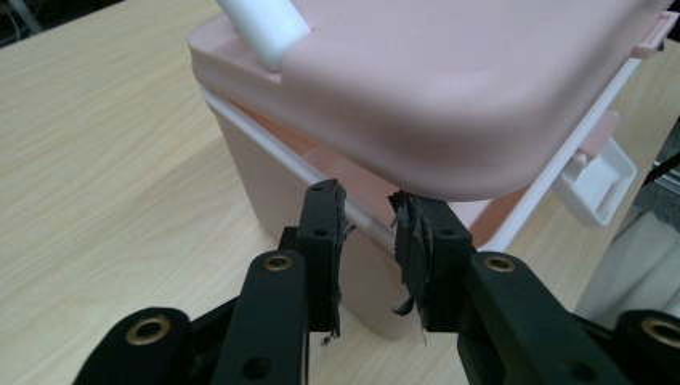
### Could you estimate how far the lid at (449, 89) is from the camera in mm? Spell it out.
Seventy-nine millimetres.

### Could you estimate how far the point at (175, 275) is from the camera in mm? Spell it out.
Two hundred forty-six millimetres.

### Could you estimate how far the point at (647, 273) is from the camera in mm? Spell it out.
Three hundred twenty-nine millimetres.

### Could you estimate how far the point at (392, 161) is from the camera in mm? Spell it out.
Ninety-two millimetres.

### Could you estimate how far the point at (398, 286) is from the camera in mm? Spell it out.
One hundred forty-four millimetres.

### Could you estimate how far the point at (459, 180) is from the camera in mm? Spell it out.
Eighty-seven millimetres.

